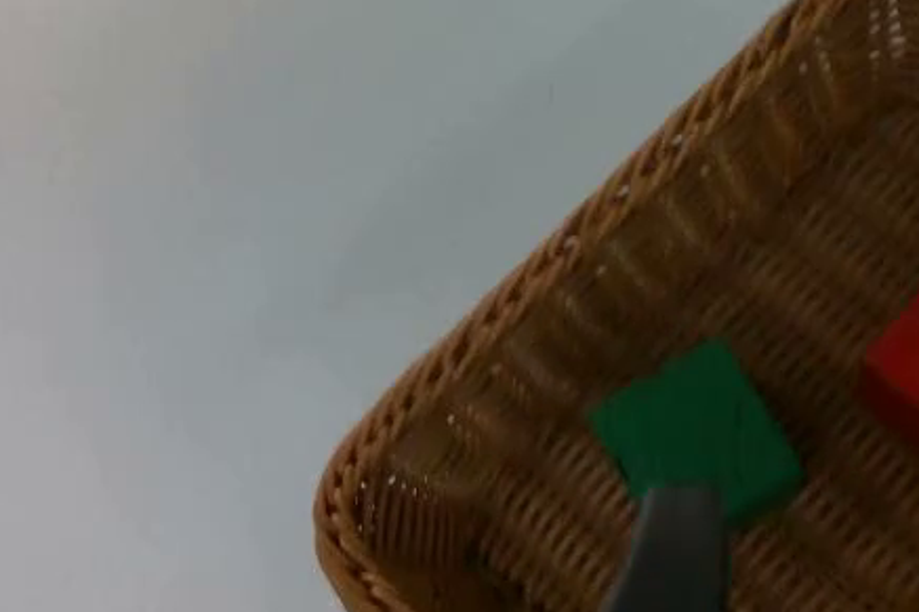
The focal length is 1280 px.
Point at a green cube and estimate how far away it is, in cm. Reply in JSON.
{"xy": [695, 425], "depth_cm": 38.5}
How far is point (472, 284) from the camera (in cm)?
47.7
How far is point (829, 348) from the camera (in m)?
0.440
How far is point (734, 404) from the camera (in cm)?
38.6
